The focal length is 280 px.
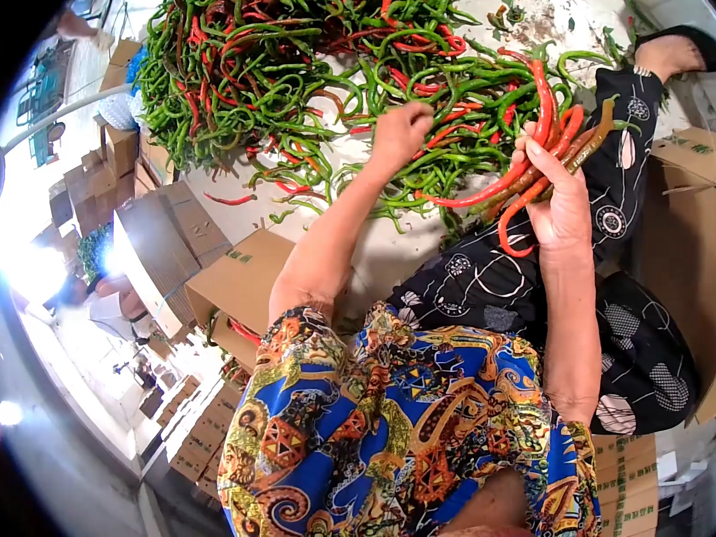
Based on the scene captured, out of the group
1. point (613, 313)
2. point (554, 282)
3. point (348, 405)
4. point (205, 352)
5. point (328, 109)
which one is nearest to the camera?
point (348, 405)

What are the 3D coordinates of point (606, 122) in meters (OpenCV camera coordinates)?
(0.259, -0.162, 0.170)

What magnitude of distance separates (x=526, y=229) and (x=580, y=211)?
3.56 inches

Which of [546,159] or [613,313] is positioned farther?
[613,313]

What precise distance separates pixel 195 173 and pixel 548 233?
3.515 feet

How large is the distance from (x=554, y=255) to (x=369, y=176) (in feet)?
0.774

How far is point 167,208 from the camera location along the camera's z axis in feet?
2.735

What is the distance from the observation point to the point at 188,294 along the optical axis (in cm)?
62.7

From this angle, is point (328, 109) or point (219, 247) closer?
point (328, 109)

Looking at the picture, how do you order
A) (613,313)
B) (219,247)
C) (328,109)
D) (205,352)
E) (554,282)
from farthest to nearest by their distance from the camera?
(205,352)
(219,247)
(328,109)
(613,313)
(554,282)

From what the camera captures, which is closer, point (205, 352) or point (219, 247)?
point (219, 247)

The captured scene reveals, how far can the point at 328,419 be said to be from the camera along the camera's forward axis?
0.179m

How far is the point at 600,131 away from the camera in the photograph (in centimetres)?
17.2

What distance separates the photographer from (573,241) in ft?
0.659

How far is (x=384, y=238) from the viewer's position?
26.40 inches

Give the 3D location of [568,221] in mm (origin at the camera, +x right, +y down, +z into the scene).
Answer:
(192, -45, 197)

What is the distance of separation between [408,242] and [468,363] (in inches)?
17.62

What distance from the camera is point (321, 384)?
0.198 meters

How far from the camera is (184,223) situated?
852mm

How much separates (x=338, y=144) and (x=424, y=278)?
0.399m

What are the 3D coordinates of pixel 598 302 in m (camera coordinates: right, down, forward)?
(0.357, 0.050, 0.291)

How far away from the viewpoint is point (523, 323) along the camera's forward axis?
325 millimetres

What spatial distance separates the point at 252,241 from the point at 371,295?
0.379 metres
